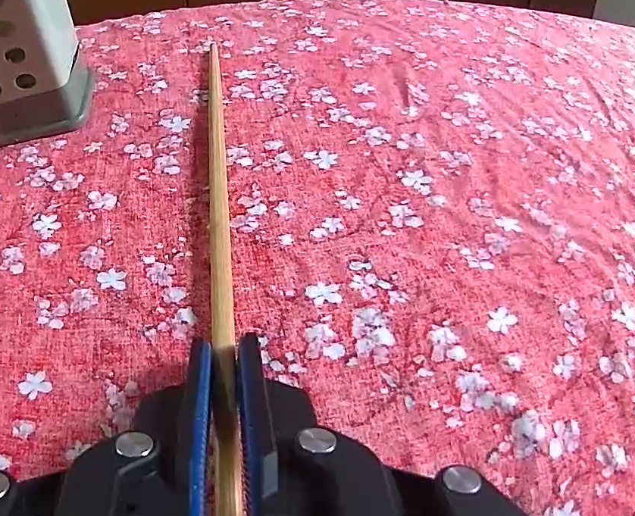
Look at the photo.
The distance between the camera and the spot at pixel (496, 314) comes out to 5.7 in.
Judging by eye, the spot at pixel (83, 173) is 6.8 in from the camera.
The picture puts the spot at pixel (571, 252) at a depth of 6.4 in.
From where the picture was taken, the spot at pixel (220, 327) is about 5.1 in away.
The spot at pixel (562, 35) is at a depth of 11.4 in.
